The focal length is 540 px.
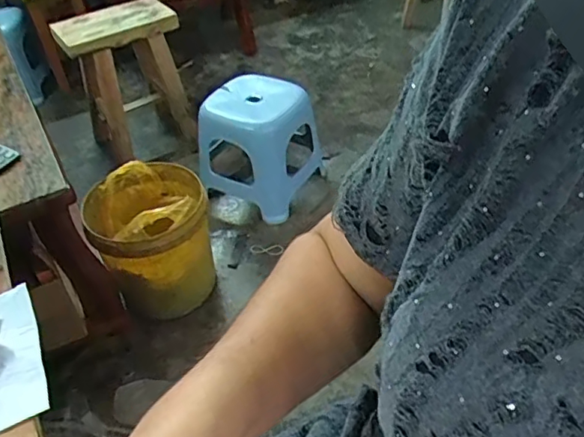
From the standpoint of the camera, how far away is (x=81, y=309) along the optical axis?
3.733 ft

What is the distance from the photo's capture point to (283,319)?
328mm

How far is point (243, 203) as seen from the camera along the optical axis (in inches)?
63.66

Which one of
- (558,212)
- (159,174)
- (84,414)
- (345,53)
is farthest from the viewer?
(345,53)

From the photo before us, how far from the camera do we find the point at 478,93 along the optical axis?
22.1 cm

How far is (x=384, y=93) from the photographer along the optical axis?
6.746ft

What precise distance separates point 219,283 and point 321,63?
123.0cm

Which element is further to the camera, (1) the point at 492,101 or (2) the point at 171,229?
(2) the point at 171,229

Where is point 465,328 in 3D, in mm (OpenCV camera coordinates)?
(70, 45, 217)

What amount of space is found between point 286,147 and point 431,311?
127.0cm

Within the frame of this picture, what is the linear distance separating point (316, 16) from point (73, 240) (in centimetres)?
181.8

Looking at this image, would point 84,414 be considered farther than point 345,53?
No

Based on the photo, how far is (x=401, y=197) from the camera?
0.293 m

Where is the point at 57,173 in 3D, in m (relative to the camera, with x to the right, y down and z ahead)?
(-0.417, -0.080, 0.952)

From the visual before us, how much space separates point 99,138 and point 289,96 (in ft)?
2.333

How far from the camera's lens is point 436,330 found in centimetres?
22.4

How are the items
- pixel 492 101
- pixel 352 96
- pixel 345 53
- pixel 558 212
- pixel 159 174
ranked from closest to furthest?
pixel 558 212, pixel 492 101, pixel 159 174, pixel 352 96, pixel 345 53

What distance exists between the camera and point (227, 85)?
1.457 metres

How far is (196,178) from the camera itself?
4.212 feet

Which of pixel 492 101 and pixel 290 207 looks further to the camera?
pixel 290 207

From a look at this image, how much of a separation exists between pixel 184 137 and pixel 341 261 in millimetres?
1599

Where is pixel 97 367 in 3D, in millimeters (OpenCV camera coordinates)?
(-423, 324, 1168)

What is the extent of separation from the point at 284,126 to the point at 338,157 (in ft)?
1.040
